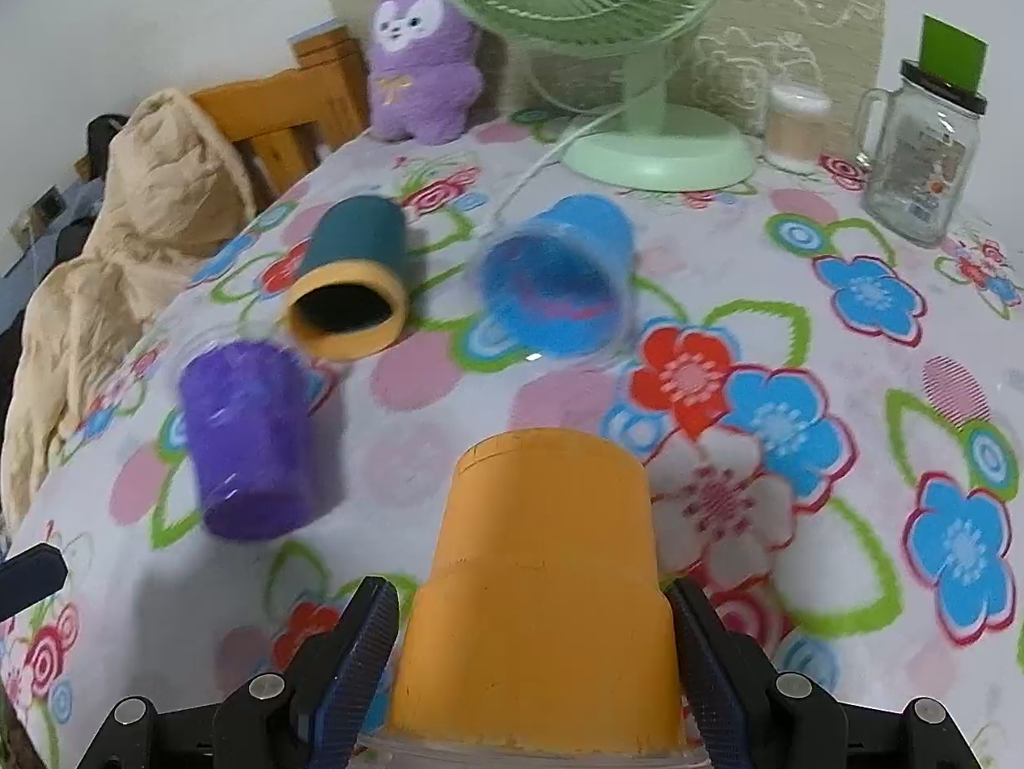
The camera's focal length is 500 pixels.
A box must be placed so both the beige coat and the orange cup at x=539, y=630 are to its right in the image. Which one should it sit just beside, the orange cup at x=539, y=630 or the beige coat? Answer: The beige coat.
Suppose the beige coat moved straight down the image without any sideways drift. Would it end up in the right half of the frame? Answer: No.
